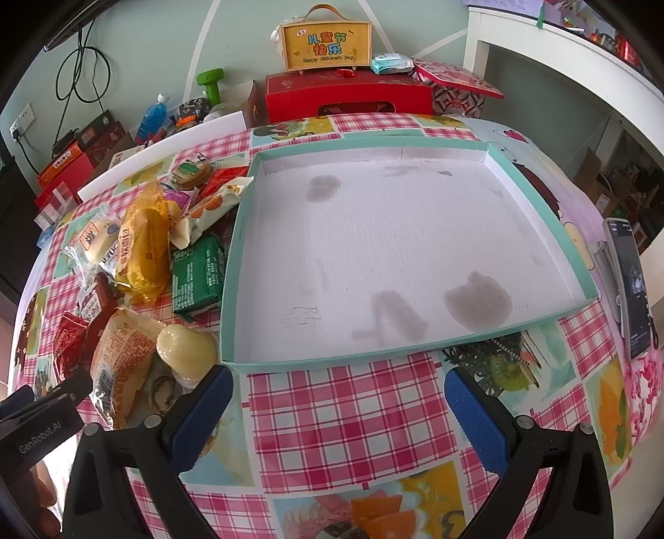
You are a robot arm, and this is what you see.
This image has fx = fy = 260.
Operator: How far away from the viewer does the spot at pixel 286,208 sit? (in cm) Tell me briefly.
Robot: The spot at pixel 286,208 has a depth from the camera of 23.4 cm.
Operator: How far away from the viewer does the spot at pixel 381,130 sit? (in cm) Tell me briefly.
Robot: The spot at pixel 381,130 has a depth from the camera of 30.4 cm.
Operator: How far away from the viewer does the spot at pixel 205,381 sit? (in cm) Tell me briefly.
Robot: The spot at pixel 205,381 has a depth from the camera of 8.6 cm.
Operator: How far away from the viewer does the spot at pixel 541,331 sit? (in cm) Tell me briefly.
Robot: The spot at pixel 541,331 has a depth from the camera of 15.5 cm.
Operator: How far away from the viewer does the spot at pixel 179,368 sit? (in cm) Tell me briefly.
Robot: The spot at pixel 179,368 has a depth from the camera of 13.9 cm.
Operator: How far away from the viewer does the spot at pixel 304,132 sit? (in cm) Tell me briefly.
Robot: The spot at pixel 304,132 has a depth from the camera of 30.8 cm.
